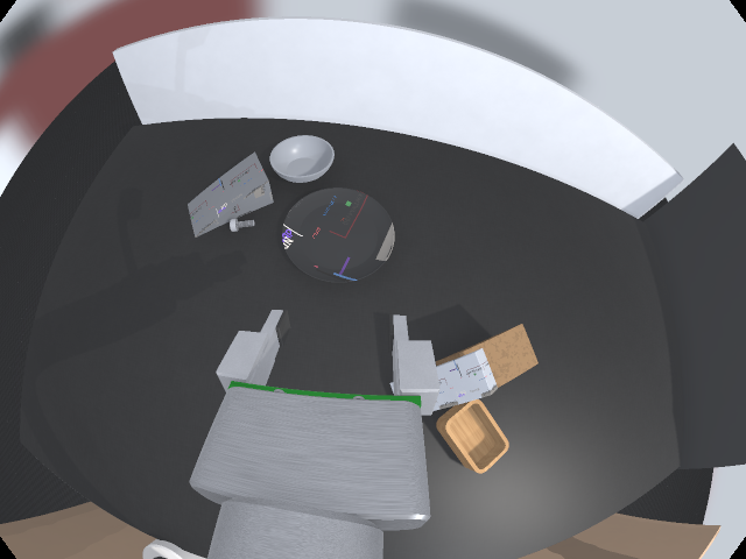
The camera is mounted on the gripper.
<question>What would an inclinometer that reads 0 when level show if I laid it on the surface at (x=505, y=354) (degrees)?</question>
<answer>0 deg</answer>
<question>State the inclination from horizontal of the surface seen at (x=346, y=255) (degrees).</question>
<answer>0 deg</answer>
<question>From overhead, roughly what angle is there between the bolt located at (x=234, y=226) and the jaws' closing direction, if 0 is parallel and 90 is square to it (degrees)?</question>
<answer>11 deg</answer>
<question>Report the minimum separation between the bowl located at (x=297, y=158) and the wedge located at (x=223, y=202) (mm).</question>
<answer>17 millimeters</answer>
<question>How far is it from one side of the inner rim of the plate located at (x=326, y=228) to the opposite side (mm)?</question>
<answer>161 millimeters</answer>
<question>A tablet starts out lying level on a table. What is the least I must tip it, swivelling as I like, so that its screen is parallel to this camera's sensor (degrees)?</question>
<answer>25 deg</answer>
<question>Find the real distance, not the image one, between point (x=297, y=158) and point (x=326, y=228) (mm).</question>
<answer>162 millimeters</answer>
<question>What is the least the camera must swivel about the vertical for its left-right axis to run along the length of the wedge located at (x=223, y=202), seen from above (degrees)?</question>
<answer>31 deg</answer>
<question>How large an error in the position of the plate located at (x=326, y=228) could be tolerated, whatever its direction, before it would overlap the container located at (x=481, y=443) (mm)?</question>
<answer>210 millimeters</answer>
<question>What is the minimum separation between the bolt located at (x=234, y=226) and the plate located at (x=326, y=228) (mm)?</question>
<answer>47 millimeters</answer>
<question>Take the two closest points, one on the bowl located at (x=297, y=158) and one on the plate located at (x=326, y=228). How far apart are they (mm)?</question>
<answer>20 millimeters</answer>
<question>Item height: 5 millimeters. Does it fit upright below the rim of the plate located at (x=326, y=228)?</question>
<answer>Yes</answer>
